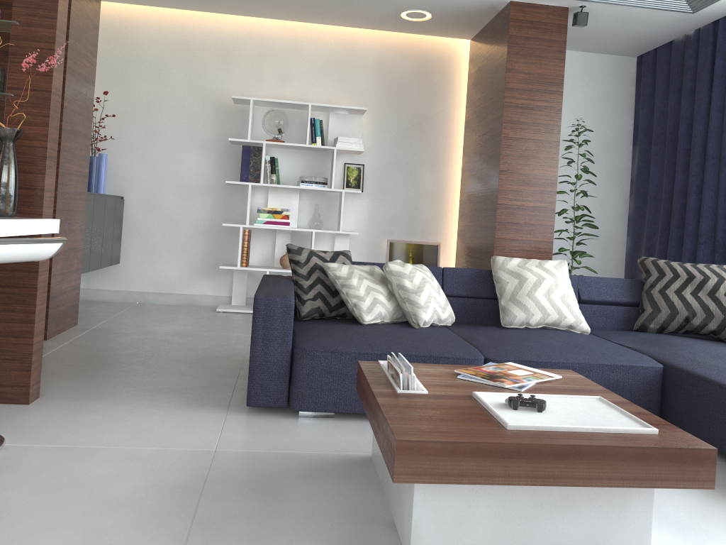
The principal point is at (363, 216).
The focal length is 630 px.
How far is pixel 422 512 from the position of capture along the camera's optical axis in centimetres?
155

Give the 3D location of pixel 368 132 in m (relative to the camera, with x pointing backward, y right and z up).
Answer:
(-5.70, 0.05, 0.77)

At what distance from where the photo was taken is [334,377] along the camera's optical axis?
2604mm

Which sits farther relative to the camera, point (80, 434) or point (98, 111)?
point (98, 111)

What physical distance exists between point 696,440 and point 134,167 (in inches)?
193

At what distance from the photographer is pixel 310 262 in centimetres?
331

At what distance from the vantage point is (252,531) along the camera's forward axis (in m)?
1.66

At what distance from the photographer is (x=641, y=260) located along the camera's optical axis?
12.5 feet

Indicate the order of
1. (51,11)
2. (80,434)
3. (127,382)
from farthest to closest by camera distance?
(127,382)
(51,11)
(80,434)

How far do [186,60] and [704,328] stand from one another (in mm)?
4476

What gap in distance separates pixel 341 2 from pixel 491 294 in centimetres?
268

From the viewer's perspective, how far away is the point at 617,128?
585cm

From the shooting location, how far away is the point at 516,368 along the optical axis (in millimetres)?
2220

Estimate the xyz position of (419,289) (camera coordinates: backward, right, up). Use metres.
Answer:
(-3.24, 0.29, -0.38)

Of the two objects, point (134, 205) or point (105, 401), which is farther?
point (134, 205)

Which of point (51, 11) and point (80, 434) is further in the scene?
point (51, 11)

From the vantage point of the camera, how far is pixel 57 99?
2.63 metres

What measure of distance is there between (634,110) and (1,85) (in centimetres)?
523

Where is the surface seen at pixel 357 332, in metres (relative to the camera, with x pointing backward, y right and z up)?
(-2.88, -0.02, -0.53)

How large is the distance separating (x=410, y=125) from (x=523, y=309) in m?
2.77

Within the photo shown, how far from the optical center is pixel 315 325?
3072 mm

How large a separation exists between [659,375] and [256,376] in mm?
1771

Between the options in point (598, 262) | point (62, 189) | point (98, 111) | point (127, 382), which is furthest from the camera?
point (598, 262)
